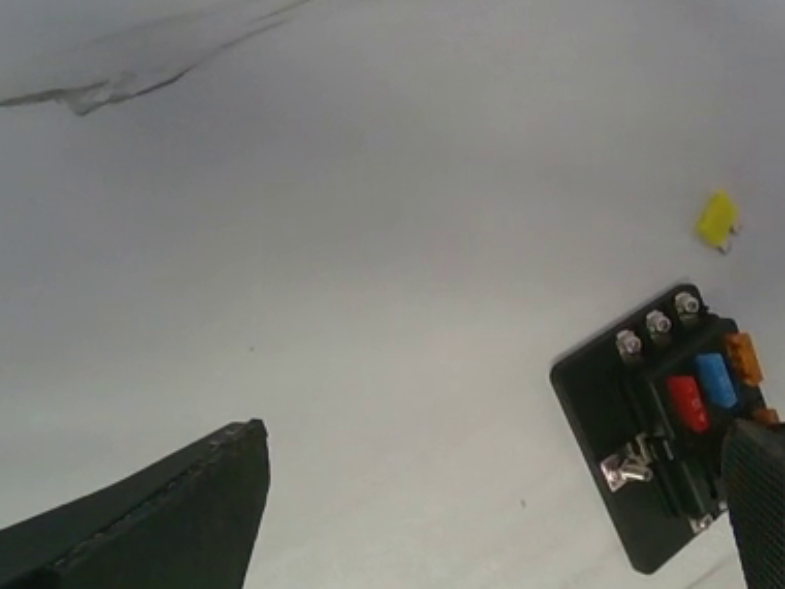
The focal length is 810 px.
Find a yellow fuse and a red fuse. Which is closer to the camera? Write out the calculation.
Yellow fuse: pixel (715, 226), depth ≈ 31.0 cm
Red fuse: pixel (684, 391), depth ≈ 27.6 cm
Comparison: 27.6 < 31.0
Closer to the camera: red fuse
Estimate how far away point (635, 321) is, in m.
0.289
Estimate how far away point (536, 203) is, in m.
0.273
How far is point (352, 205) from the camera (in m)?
0.241
